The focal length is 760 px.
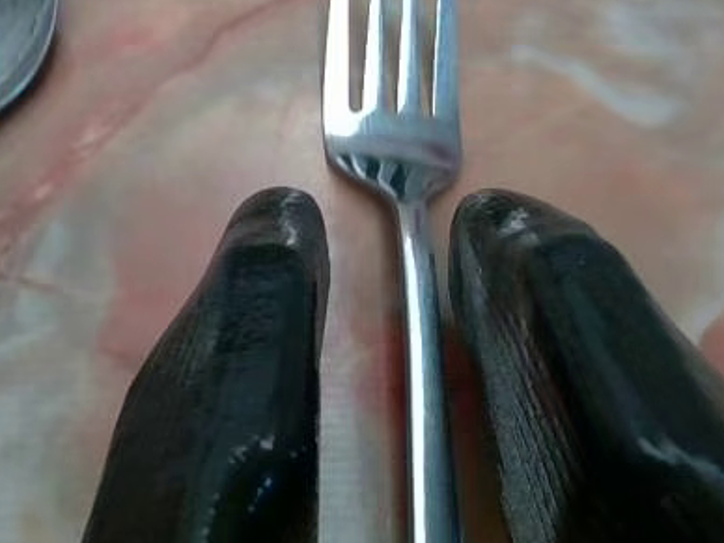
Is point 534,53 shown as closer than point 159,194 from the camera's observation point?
No

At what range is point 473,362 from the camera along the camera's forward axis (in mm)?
99

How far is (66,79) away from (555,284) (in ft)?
0.313

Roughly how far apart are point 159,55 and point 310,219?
0.055 metres

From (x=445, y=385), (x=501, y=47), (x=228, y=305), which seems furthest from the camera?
(x=501, y=47)

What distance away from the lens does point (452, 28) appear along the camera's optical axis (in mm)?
148

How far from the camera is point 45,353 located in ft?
0.327

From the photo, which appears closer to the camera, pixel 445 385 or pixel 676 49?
pixel 445 385

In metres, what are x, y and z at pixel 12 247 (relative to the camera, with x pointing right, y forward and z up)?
(-0.053, 0.108, 0.004)

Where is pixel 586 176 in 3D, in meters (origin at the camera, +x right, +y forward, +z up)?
(0.038, 0.133, 0.016)

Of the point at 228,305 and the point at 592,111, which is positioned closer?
the point at 228,305

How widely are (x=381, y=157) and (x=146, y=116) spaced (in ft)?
0.136

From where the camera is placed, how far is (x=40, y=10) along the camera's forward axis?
125 millimetres

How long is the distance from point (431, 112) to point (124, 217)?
0.057m

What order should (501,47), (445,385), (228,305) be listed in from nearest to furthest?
(228,305), (445,385), (501,47)

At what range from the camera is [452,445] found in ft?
0.324

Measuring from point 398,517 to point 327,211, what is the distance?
4.9 centimetres

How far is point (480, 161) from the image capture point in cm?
13.1

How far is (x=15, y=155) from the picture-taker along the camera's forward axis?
0.386 ft

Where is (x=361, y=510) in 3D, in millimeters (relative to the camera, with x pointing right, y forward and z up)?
(0, 92, -29)

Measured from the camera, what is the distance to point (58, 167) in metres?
0.118

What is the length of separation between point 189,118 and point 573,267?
0.075m

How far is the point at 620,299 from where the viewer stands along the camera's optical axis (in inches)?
2.98
